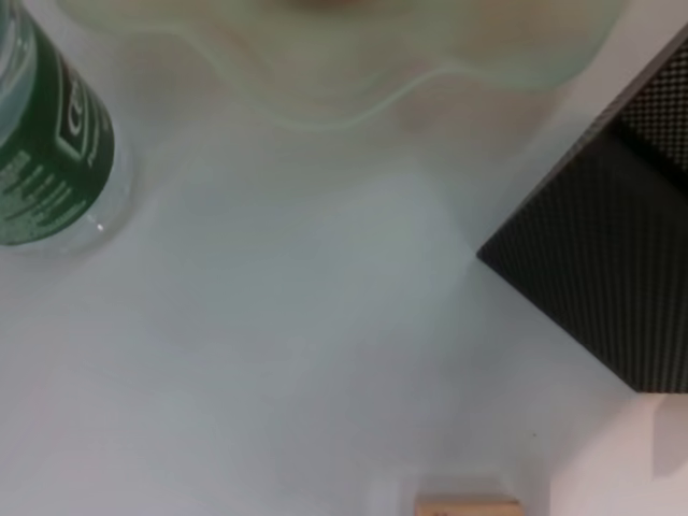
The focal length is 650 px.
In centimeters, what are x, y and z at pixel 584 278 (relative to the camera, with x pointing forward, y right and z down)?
(17.7, 6.3, 0.5)

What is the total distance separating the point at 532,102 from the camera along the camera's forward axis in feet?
0.785

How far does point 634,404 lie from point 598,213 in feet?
0.337

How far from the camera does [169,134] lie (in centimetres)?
23.3

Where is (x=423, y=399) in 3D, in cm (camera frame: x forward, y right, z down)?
(21.7, 2.4, 4.7)

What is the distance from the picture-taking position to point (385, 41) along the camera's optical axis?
0.786 ft

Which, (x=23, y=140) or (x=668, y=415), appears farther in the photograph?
(x=668, y=415)

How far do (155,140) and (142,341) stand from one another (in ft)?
0.234

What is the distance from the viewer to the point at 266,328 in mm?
221

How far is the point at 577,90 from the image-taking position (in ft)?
0.789

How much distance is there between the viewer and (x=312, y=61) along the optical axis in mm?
238

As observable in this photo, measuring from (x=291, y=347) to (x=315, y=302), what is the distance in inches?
0.68

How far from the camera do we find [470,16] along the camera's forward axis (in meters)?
0.241

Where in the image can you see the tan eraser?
[469, 505]

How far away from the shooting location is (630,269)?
0.153 metres

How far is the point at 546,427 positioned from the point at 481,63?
13.0 cm

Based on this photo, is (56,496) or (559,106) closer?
(56,496)
